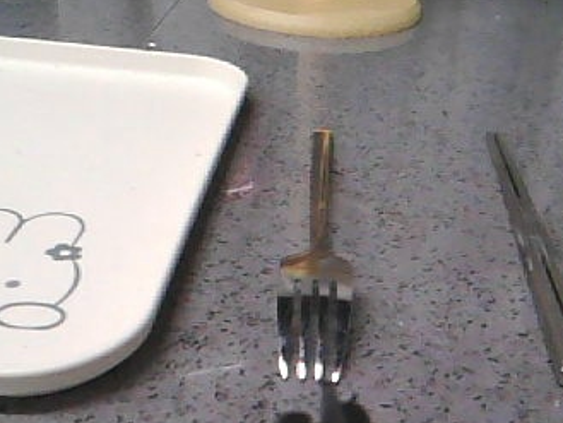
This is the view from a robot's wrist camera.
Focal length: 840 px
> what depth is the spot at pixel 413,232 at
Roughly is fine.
31 cm
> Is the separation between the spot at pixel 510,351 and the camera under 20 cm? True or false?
false
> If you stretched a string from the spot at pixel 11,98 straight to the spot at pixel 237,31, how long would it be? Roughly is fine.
18 cm
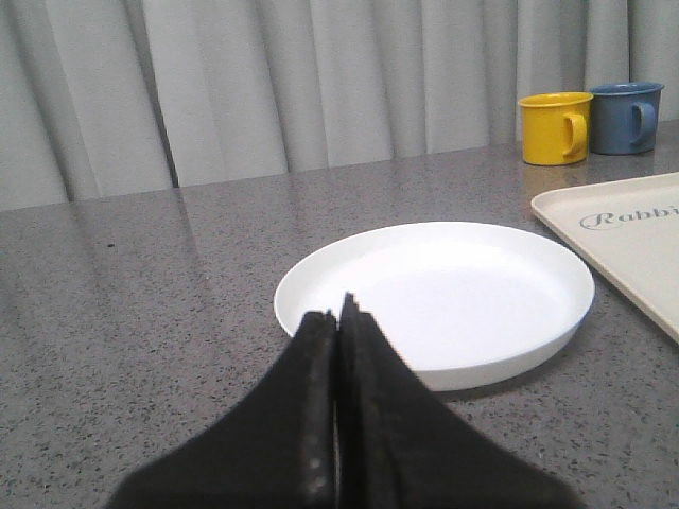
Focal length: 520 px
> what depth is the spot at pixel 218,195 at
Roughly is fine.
65 cm
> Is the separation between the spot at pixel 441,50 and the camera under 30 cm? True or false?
false
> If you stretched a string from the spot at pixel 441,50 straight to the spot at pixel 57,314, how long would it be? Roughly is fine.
53 cm
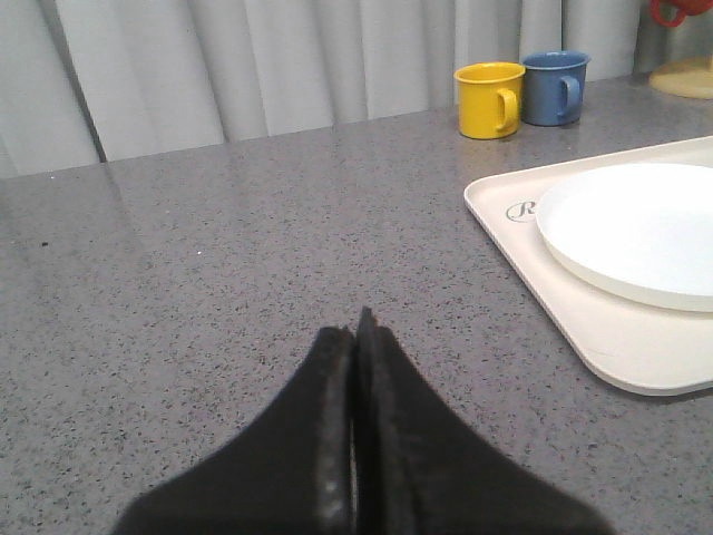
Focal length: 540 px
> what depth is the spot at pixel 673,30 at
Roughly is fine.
76 cm
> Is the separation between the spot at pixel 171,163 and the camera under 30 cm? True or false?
false
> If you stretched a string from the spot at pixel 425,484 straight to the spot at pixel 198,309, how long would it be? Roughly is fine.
36 cm
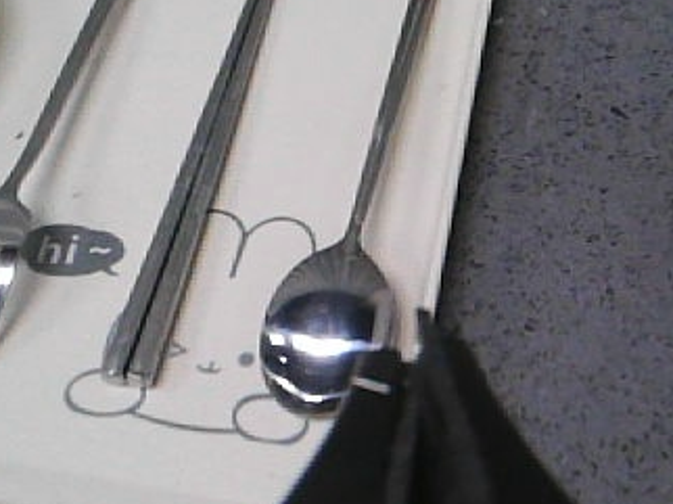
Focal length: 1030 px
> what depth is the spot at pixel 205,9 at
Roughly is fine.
37 cm
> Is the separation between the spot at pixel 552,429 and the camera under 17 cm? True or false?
false
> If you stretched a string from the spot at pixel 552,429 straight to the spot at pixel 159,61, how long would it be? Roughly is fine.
18 cm
